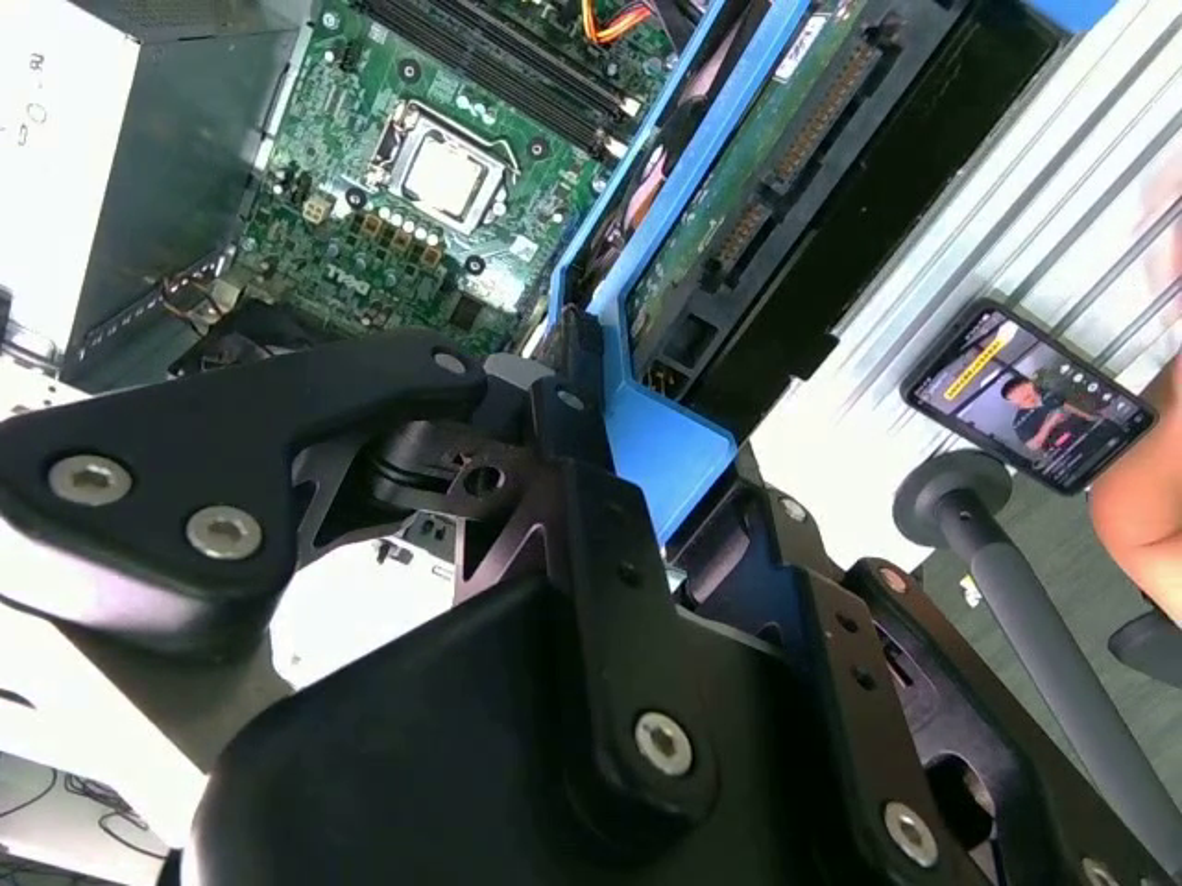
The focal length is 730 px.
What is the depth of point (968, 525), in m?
0.484
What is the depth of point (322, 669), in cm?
62.4
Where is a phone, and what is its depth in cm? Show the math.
Location: (1003, 386)
Endpoints: (995, 455), (1064, 347)
Apparent size = sqrt((1064 - 995)**2 + (455 - 347)**2) = 128 px
True size ~ 8.0 cm
Distance = focal length * true size / apparent size = 730 * 8.0 / 128 = 45.6 cm
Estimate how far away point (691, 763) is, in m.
0.065
